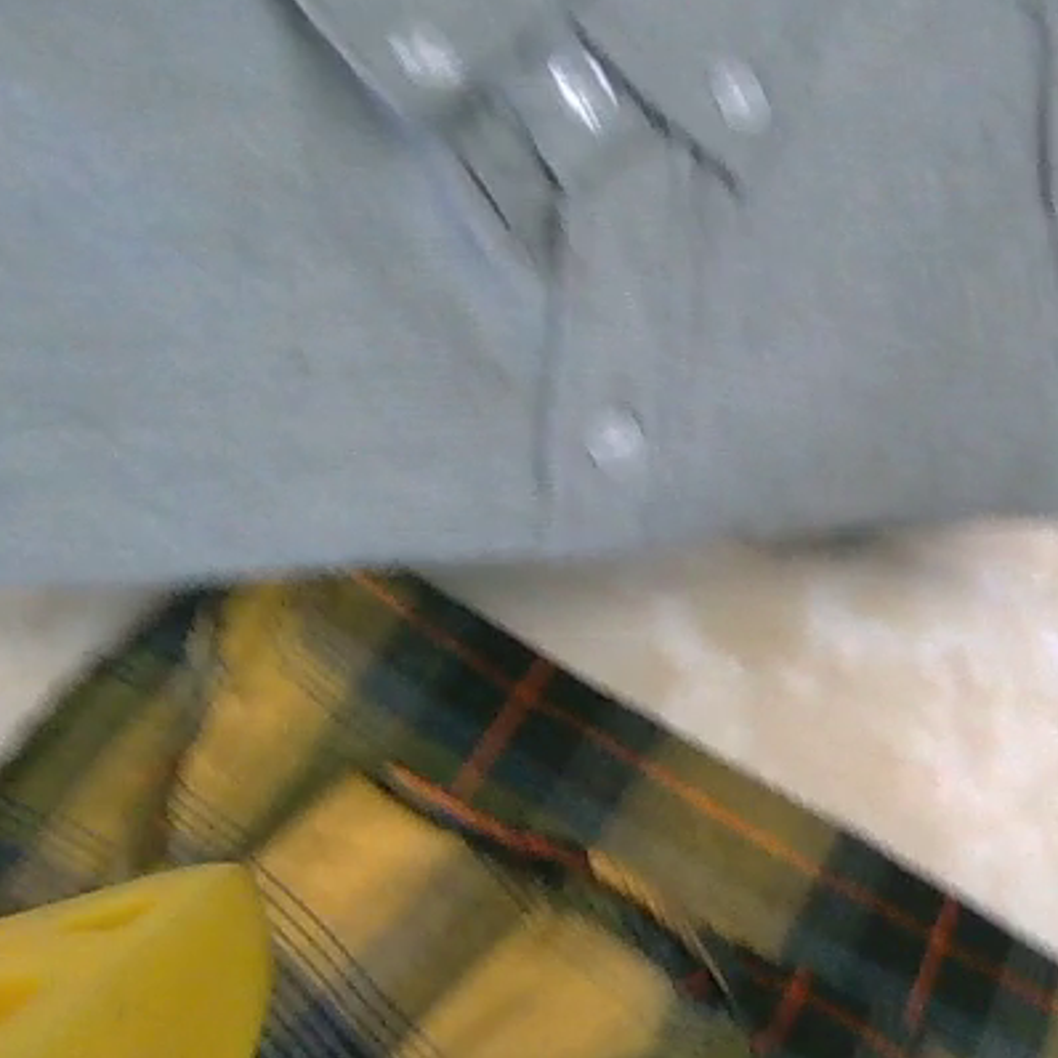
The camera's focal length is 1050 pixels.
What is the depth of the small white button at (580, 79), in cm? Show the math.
Physical size ≈ 1.6 cm
Edges: (567, 52), (605, 128)
Size in the image = √((605 − 567)² + (128 − 52)²) = 85 px
Depth = focal length × physical size / size in the image = 1050 × 1.6 / 85 = 19.8 cm
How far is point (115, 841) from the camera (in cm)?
25.1
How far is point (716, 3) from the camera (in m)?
0.216
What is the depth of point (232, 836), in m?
0.256
